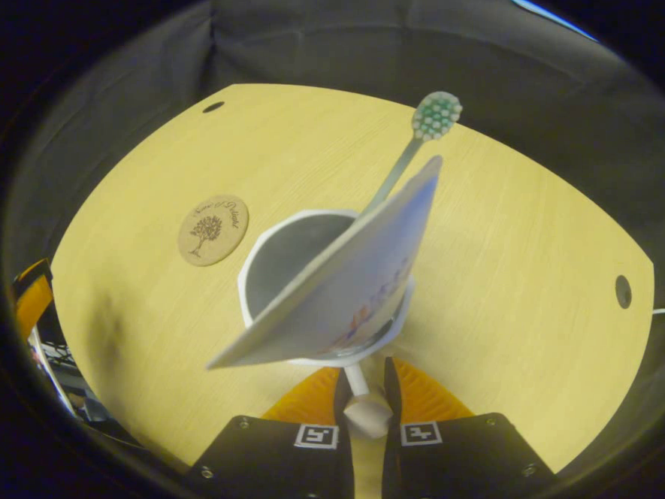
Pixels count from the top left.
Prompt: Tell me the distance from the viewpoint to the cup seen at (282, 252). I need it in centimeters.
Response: 12.9 centimeters

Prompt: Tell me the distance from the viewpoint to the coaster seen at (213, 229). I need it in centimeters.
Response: 25.0 centimeters

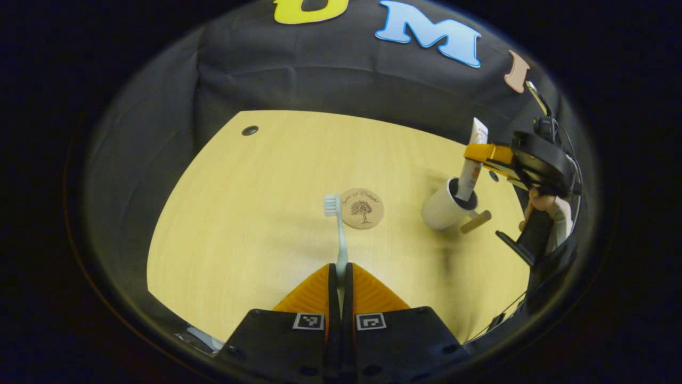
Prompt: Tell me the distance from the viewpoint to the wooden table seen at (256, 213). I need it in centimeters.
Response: 34.0 centimeters

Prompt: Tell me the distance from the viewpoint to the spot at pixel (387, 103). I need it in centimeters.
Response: 66.5 centimeters

